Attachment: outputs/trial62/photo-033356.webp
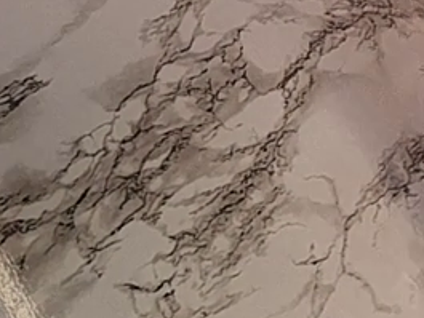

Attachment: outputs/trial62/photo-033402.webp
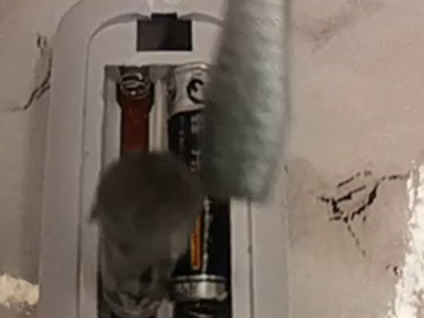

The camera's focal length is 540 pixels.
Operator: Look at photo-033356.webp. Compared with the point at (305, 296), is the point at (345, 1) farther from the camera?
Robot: yes
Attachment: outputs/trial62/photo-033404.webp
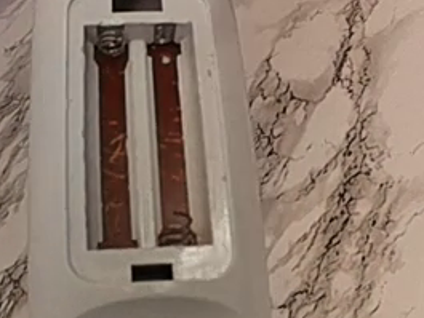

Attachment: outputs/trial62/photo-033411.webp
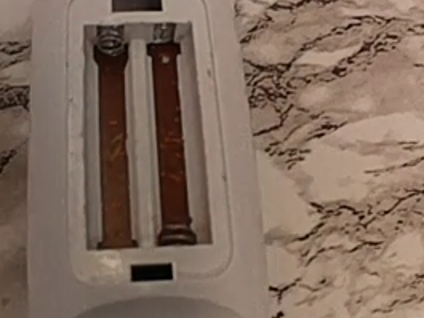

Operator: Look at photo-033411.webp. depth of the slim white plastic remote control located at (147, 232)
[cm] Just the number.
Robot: 9.3
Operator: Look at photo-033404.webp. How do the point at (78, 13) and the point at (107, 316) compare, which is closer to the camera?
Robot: point at (107, 316)
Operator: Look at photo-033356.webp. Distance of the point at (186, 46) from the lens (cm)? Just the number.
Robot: 37.1
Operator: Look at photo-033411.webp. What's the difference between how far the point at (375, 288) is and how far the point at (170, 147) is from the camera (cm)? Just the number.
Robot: 4.5
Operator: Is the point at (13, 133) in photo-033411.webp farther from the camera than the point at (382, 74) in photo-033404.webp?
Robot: no
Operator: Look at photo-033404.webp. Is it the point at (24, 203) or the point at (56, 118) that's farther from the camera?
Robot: point at (24, 203)
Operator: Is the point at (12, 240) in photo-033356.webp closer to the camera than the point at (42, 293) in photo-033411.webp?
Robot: no
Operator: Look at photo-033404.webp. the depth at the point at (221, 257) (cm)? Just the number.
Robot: 9.1
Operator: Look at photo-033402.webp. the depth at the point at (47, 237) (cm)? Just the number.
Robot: 9.1
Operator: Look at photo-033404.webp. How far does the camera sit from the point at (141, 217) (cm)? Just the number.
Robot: 9.4
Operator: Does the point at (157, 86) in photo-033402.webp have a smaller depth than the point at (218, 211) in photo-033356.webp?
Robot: yes
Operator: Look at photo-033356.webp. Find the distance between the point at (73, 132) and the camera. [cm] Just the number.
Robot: 31.7
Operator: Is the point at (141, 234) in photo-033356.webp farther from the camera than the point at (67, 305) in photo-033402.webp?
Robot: yes
